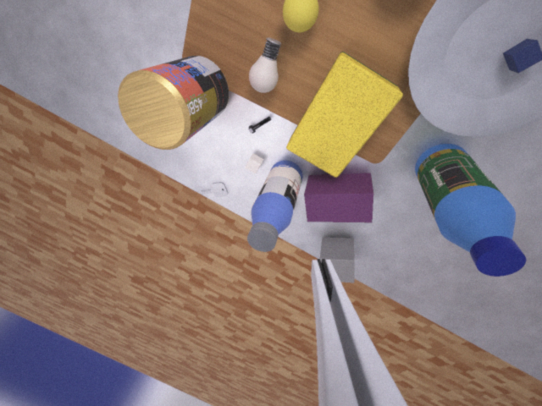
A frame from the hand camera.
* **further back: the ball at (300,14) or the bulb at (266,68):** the bulb
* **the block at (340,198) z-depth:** 32.3 cm
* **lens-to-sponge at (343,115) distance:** 28.1 cm
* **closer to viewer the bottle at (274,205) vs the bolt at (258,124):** the bottle
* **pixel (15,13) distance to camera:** 33.6 cm
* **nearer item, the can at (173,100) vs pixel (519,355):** the can at (173,100)
